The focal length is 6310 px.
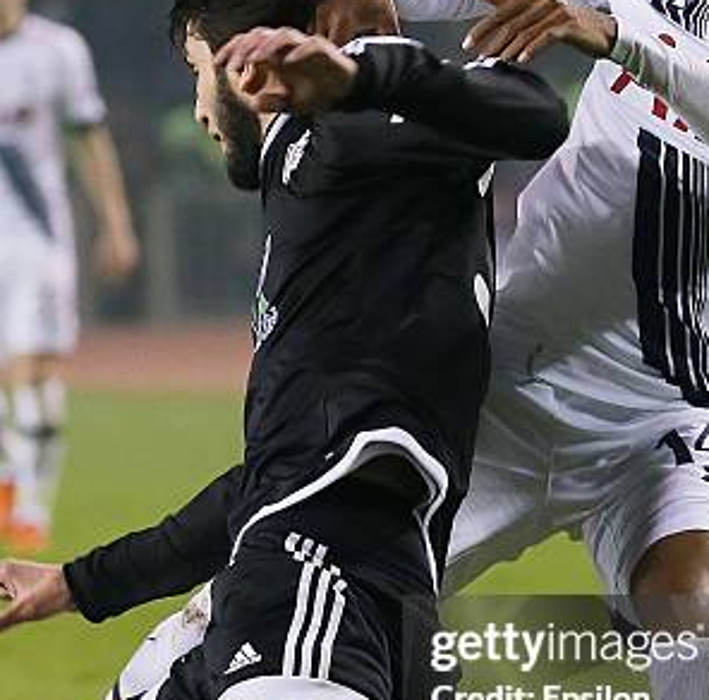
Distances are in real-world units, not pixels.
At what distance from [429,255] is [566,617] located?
7378 millimetres

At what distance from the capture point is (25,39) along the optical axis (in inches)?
1077

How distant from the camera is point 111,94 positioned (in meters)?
61.3

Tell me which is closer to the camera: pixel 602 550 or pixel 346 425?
pixel 346 425

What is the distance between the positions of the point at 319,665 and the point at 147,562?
1099 mm

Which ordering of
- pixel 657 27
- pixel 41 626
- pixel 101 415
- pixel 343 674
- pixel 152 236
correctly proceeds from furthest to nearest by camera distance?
pixel 152 236 → pixel 101 415 → pixel 41 626 → pixel 657 27 → pixel 343 674

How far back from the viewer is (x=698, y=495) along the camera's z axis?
30.1 feet

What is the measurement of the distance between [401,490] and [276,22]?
0.66 metres

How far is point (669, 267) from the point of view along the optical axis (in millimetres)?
9533

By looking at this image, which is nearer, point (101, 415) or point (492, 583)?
point (492, 583)

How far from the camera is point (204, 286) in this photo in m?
57.1

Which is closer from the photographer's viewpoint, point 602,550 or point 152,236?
point 602,550

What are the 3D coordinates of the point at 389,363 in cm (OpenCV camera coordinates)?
(4, 2, 797)

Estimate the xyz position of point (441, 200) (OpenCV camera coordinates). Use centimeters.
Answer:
(11, -19, 810)

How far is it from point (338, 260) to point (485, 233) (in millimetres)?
372

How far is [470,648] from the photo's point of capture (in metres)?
13.7

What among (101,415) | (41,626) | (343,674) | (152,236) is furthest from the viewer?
(152,236)

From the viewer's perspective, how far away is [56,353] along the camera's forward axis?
2596cm

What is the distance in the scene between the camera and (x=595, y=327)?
376 inches

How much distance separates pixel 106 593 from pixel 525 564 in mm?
15058

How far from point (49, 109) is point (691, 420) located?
59.9 feet

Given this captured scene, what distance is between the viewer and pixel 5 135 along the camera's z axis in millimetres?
27542

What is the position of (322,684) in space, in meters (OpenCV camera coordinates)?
(-0.04, 0.40, 7.61)
